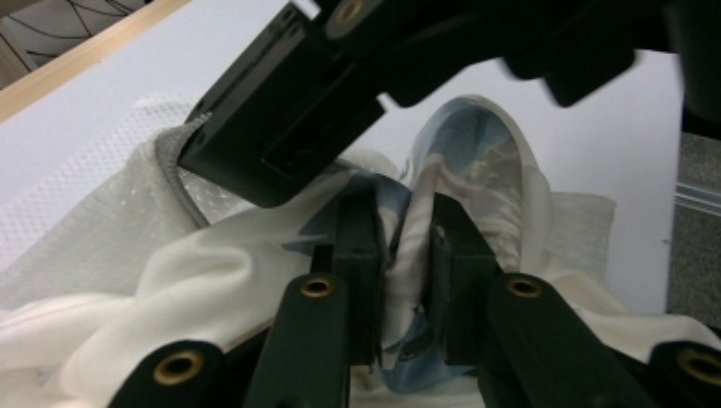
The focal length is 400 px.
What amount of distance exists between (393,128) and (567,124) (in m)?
0.131

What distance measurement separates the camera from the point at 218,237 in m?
0.105

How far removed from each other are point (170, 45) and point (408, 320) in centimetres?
42.5

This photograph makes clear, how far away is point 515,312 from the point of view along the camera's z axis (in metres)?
0.065

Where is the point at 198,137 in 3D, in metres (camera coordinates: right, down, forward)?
(-0.036, -0.015, 0.089)

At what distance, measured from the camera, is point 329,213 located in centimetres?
10.6

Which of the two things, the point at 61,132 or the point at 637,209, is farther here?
the point at 61,132

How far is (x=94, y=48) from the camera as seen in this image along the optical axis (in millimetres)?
426

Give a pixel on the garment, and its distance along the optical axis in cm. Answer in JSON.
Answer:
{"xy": [412, 253], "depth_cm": 8.8}

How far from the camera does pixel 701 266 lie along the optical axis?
95.5cm

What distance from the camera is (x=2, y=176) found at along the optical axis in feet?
0.977

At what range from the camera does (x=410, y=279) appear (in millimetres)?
86

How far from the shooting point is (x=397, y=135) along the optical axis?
1.000 ft

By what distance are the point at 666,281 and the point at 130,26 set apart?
1.814ft

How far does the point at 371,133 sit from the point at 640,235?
18.7cm

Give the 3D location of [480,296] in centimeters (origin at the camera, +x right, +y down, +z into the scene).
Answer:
(2.2, 1.7, 7.5)

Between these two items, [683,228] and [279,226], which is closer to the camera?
[279,226]

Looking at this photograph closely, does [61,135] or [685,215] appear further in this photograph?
[685,215]
